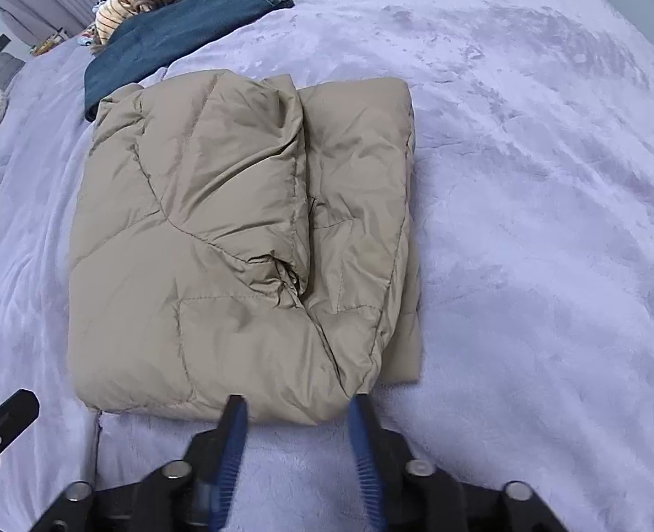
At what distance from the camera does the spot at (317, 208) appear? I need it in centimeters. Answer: around 20.0 cm
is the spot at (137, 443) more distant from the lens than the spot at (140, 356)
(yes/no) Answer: yes
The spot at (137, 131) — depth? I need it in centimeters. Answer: around 23.2 cm
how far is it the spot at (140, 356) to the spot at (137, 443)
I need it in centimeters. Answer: around 16.1 cm
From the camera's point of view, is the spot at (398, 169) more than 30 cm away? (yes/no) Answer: no
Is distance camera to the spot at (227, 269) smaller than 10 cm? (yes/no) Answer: no
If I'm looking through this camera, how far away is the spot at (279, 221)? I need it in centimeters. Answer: around 18.4 cm
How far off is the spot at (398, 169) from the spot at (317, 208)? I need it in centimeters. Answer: around 5.3 cm
